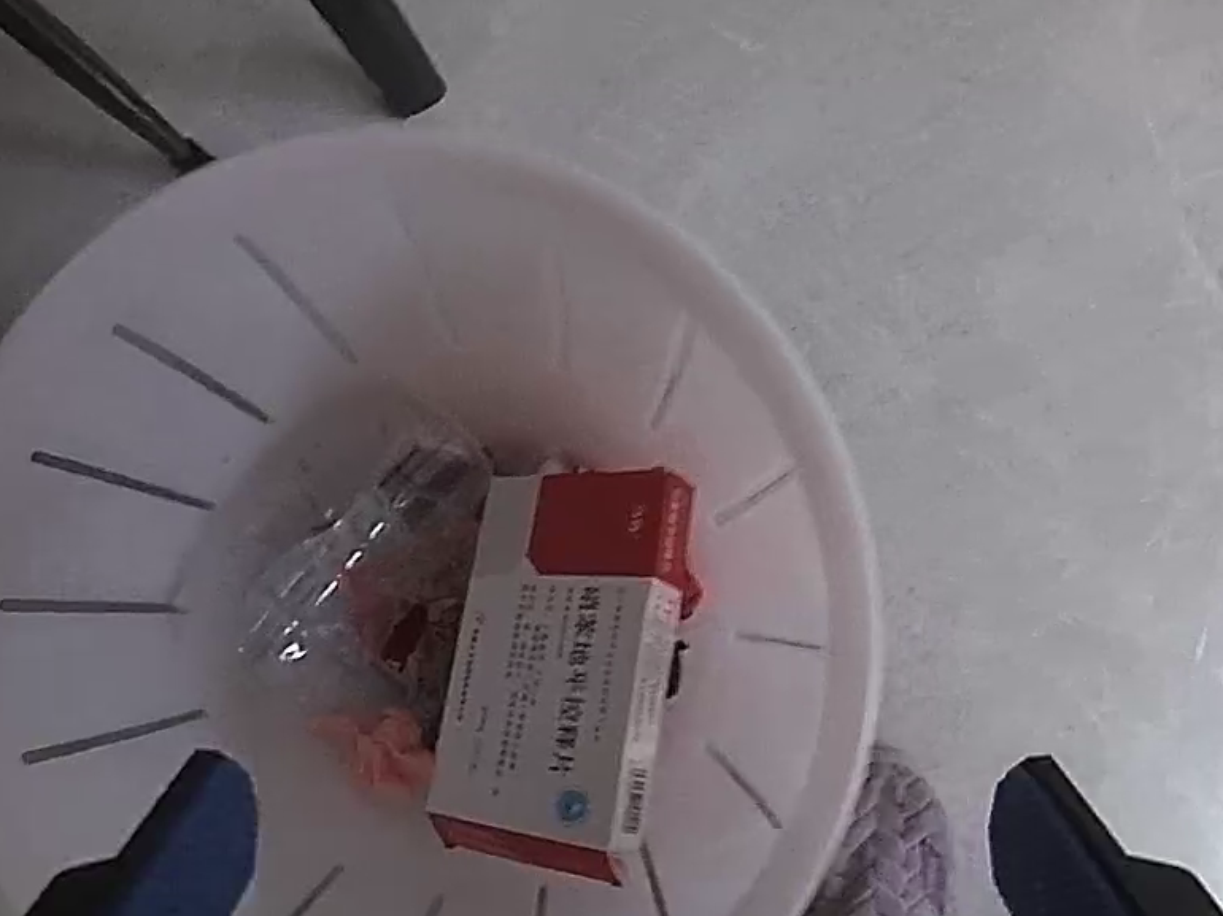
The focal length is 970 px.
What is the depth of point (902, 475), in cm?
68.3
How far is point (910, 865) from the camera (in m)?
0.60
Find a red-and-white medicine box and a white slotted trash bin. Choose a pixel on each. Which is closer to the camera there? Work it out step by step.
Red-and-white medicine box: at (561, 675), depth ≈ 38.3 cm
White slotted trash bin: at (84, 500), depth ≈ 30.9 cm
Depths: 30.9 < 38.3
Closer to the camera: white slotted trash bin
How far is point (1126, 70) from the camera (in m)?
0.70
